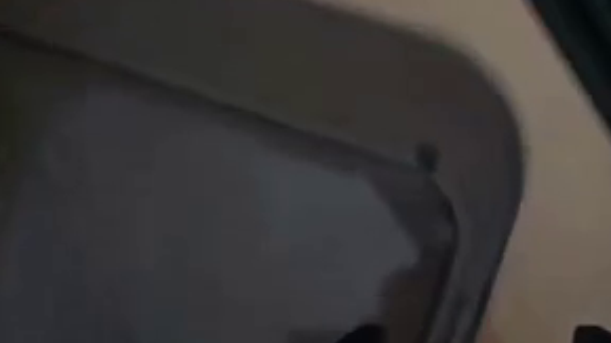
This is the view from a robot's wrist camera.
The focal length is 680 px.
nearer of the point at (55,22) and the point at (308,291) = the point at (308,291)
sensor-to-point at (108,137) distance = 23 cm
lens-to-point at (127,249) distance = 22 cm
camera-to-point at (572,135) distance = 19 cm
